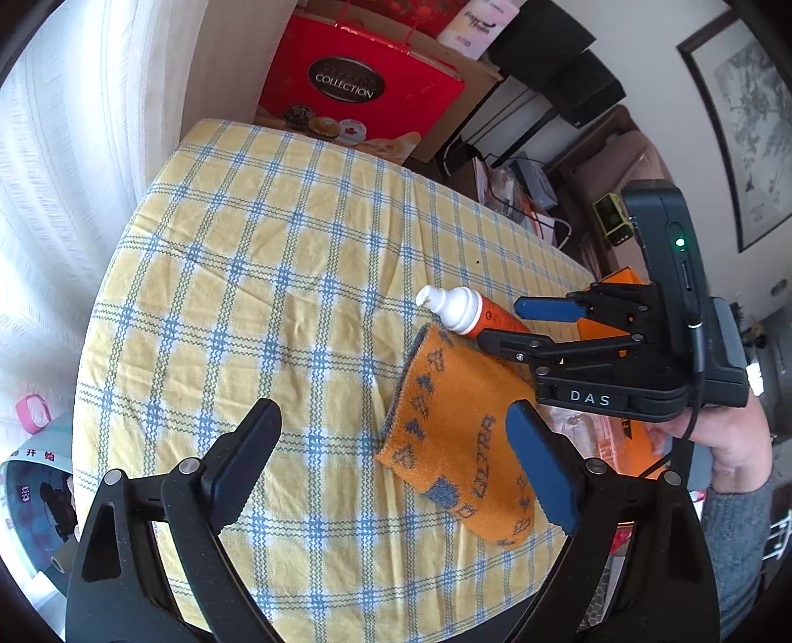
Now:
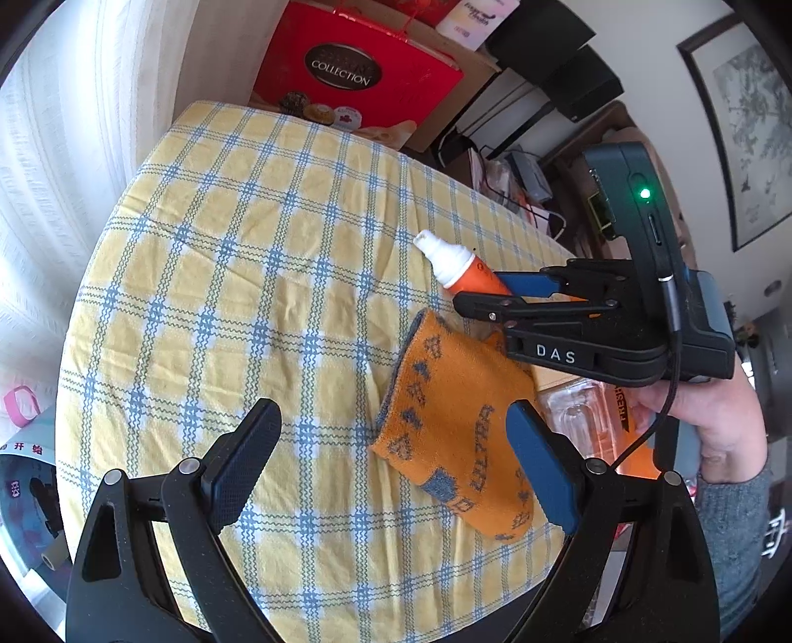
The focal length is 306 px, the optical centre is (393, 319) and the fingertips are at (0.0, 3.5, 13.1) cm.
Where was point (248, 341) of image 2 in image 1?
[259, 356]
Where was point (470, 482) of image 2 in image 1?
[471, 489]
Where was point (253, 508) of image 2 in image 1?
[264, 514]
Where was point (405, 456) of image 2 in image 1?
[408, 465]
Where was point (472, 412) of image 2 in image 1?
[474, 422]
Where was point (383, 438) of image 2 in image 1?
[388, 449]
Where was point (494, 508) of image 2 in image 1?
[495, 514]
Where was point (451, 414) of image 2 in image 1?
[453, 424]
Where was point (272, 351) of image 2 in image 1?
[283, 366]
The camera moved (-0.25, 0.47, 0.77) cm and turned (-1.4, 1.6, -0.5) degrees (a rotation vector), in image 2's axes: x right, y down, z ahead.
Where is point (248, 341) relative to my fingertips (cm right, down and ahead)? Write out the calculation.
Same point in image 1: (259, 356)
Lens distortion: small
Without the rotation = (259, 356) rotated by (1.4, -1.6, 0.5) degrees = (249, 348)
Parallax in y = 348 - 341 = 7 px, too small to triangulate
Depth ≈ 14.0 cm
Right of the camera ≈ -7.2 cm
Down from the camera ≈ 1.1 cm
From the fingertips = (right, down, depth) - fingertips = (-7.2, 1.1, 14.0) - (0.0, 3.5, 13.1) = (-7.2, -2.4, 0.9) cm
If I closed now, would that point be between the fingertips? no
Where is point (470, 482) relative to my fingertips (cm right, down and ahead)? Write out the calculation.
Same point in image 1: (471, 489)
Lens distortion: too large to triangulate
Depth ≈ 14.7 cm
Right of the camera ≈ 4.2 cm
Down from the camera ≈ 8.9 cm
From the fingertips = (right, down, depth) - fingertips = (4.2, 8.9, 14.7) - (0.0, 3.5, 13.1) = (4.2, 5.4, 1.6) cm
If I closed now, would that point be between the fingertips? no
